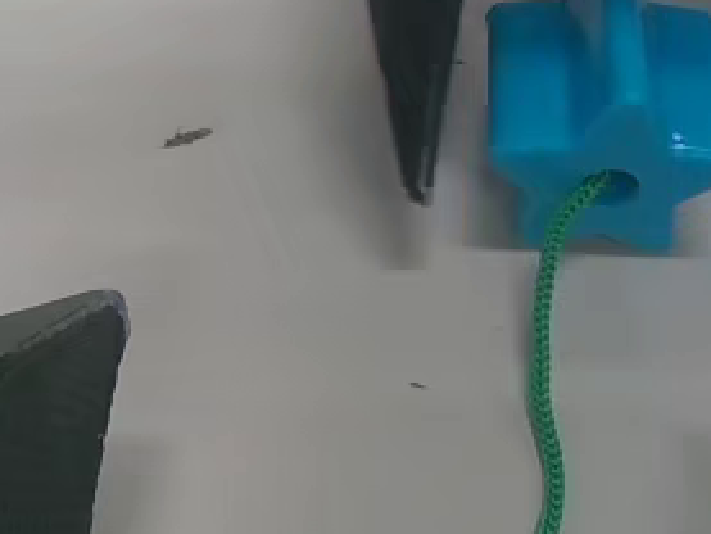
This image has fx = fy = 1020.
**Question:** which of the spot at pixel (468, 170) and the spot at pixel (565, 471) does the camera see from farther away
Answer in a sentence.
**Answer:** The spot at pixel (468, 170) is the farther one.

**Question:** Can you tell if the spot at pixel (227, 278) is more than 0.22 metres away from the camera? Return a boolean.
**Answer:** False

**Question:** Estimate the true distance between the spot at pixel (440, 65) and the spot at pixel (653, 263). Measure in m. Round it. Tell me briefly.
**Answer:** roughly 0.04 metres

